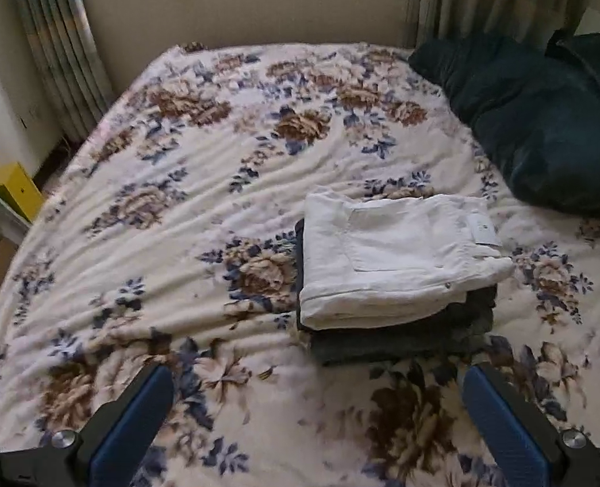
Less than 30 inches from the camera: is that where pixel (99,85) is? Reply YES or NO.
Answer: NO.
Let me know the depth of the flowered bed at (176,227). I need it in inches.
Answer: Roughly 27.8 inches.
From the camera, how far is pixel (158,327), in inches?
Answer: About 22.1 inches from the camera.
